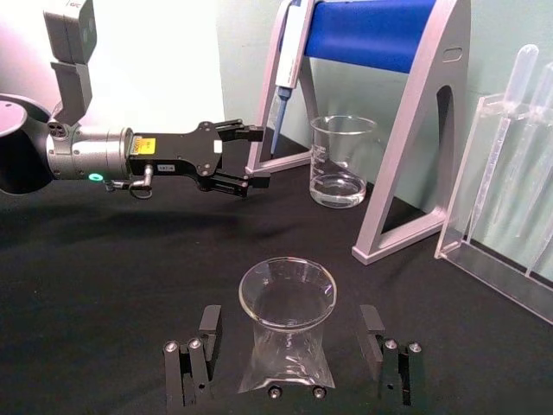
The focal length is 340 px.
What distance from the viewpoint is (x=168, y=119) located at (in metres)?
1.034

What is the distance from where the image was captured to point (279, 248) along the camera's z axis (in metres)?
0.421

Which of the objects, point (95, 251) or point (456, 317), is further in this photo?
point (95, 251)

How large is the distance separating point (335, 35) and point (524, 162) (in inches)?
10.21

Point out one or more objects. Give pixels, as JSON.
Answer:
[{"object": "erlenmeyer flask", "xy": [287, 320]}]

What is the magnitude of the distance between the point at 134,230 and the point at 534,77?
46.8 cm

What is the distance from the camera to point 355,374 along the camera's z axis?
27.5 centimetres

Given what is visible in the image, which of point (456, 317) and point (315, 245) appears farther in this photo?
point (315, 245)

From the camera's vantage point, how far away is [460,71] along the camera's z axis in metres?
0.332

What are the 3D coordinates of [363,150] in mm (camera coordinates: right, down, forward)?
(121, -79, 463)

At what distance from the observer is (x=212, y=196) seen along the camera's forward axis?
0.535 meters

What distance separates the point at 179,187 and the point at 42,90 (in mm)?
598

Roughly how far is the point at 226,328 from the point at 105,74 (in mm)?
863

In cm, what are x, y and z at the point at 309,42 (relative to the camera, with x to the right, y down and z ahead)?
(4.8, -22.5, 46.1)

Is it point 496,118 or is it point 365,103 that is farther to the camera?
point 365,103

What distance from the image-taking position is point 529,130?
0.345 metres

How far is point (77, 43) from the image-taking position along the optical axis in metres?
0.252

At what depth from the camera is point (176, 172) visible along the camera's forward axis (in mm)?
366
